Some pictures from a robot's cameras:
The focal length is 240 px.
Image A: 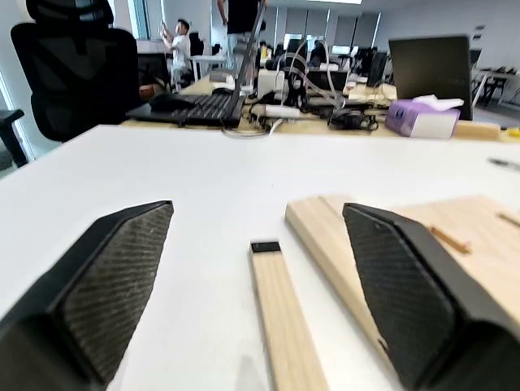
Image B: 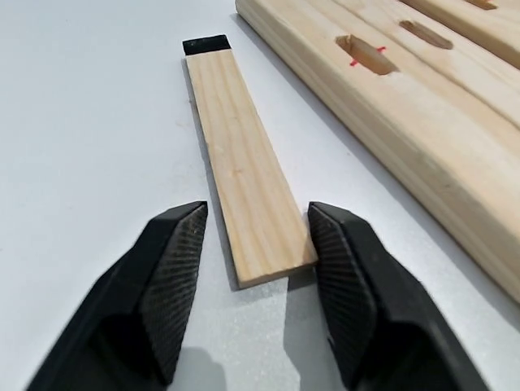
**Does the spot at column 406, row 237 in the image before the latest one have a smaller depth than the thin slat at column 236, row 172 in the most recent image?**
yes

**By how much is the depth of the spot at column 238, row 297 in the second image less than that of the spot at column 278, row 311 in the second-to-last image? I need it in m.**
0.076

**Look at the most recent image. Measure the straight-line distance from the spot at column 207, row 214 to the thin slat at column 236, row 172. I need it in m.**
0.022

